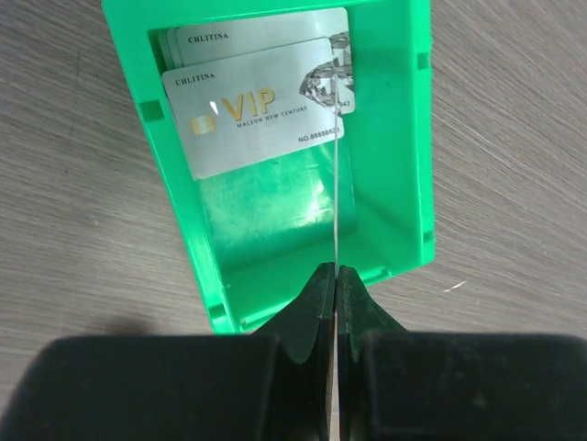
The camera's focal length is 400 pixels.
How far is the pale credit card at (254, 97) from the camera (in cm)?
19.8
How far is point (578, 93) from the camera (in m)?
0.330
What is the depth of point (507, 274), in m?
0.386
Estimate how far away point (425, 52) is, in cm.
17.1
